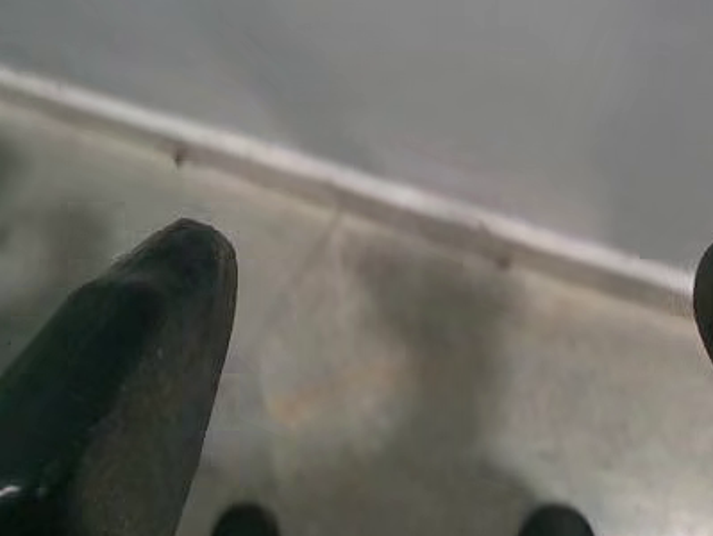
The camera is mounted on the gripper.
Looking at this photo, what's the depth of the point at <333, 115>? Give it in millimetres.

approx. 503 mm

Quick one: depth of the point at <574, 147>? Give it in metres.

approx. 0.389 m

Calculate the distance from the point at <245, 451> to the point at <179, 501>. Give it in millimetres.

approx. 657 mm

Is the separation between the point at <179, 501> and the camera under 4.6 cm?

no

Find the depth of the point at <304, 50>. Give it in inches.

approx. 16.2 in

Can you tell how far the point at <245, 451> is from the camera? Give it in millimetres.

approx. 720 mm

